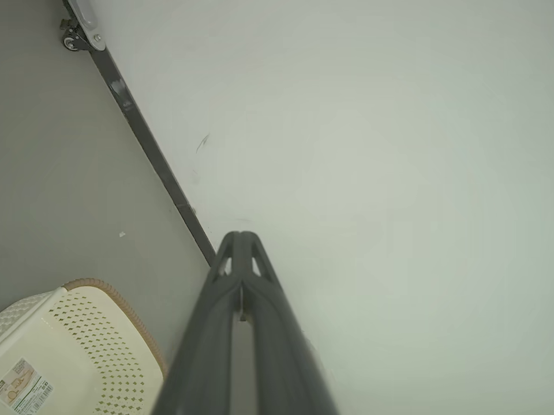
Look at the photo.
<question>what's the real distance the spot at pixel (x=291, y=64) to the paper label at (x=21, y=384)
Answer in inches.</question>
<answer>Around 28.7 in, point to point.</answer>
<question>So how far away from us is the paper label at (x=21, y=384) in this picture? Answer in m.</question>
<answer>It's 0.355 m away.</answer>
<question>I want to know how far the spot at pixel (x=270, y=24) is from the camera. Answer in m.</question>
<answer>0.558 m.</answer>
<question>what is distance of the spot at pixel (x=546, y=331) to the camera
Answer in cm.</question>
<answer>The depth is 93.9 cm.</answer>
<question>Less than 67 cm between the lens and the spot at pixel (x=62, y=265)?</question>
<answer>yes</answer>
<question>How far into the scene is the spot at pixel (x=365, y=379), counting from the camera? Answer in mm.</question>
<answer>That's 1220 mm.</answer>
